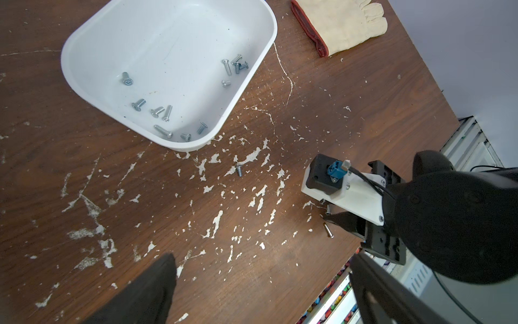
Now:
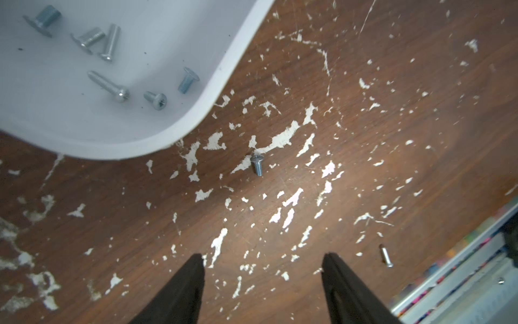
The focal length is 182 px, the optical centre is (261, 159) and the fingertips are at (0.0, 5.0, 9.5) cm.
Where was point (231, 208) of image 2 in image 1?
[224, 197]
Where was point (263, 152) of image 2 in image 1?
[242, 163]
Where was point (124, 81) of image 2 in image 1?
[171, 129]
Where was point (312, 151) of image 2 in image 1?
[270, 163]
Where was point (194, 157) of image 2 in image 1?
[203, 167]
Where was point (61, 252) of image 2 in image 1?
[122, 225]
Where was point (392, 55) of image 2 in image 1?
[305, 114]
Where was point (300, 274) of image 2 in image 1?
[272, 245]
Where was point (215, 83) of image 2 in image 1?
[219, 123]
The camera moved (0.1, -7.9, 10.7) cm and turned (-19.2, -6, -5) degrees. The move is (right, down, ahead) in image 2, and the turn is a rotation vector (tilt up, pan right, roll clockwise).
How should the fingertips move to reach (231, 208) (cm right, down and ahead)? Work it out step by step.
Match in image 1: (224, 197)
Lens distortion: small
Corrected for the turn = (224, 197) rotated by (19.2, 6, 5) degrees = (243, 133)
Parallax in y = 133 - 208 = -75 px
Pixels from centre = 133 - 159 = -26 px
Depth = (focal length × move down - pixels from centre × move ahead) / parallax = (182 × (-7.9) - (-26) × 10.7) / (-75) = (-1437.8 - (-278.2)) / (-75) = -1159.6 / (-75) = 15.5 cm
Right of the camera ≈ -2.6 cm
Down from the camera ≈ 3.9 cm
From the fingertips = (right, down, depth) - fingertips = (-2.6, 3.9, 15.5) - (0.0, 5.0, 9.5) = (-2.6, -1.1, 6.0) cm
Between the fingers? no
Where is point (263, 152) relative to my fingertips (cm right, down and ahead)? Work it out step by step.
Match in image 1: (242, 163)
Lens distortion: small
Corrected for the turn = (242, 163) rotated by (19.2, 6, 5) degrees = (263, 99)
Parallax in y = 99 - 152 = -53 px
Pixels from centre = 99 - 159 = -60 px
Depth = (focal length × move down - pixels from centre × move ahead) / parallax = (182 × (-7.9) - (-60) × 10.7) / (-53) = (-1437.8 - (-642)) / (-53) = -795.8 / (-53) = 15.0 cm
Right of the camera = (x - centre x) × depth / focal length = (263 - 261) × 15.0 / 182 = 0.2 cm
Down from the camera = (y - centre y) × depth / focal length = (152 - 159) × 15.0 / 182 = -0.6 cm
From the fingertips = (right, down, depth) - fingertips = (0.2, -0.6, 15.0) - (0.0, 5.0, 9.5) = (0.2, -5.6, 5.5) cm
Between the fingers? no
